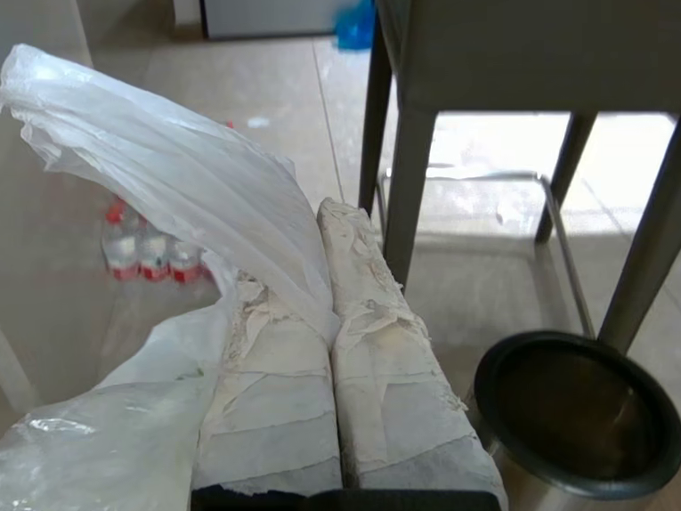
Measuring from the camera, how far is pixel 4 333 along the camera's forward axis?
66.1cm

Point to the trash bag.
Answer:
(171,159)

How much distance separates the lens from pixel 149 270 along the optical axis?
1.08 metres

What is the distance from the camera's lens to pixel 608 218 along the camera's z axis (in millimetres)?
1436

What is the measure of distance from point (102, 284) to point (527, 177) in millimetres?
896

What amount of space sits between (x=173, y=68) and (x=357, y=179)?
94.4cm

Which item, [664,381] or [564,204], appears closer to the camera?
[664,381]

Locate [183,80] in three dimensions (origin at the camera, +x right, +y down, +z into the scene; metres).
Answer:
(-0.547, -0.606, 1.937)

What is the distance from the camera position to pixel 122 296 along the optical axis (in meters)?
1.13

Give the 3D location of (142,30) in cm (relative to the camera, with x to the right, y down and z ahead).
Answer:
(-82.0, -93.1, 228.4)

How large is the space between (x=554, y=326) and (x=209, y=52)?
62.60 inches

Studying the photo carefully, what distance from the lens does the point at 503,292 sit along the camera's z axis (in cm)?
121.9

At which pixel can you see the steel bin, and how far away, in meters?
(576,419), 0.772 meters

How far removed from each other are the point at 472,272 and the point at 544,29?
702 millimetres

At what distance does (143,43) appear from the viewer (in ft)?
7.17

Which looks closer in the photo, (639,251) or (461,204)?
(639,251)

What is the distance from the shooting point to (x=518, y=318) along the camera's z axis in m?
1.17

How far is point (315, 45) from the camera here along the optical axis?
86.08 inches

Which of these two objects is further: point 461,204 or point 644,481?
point 461,204
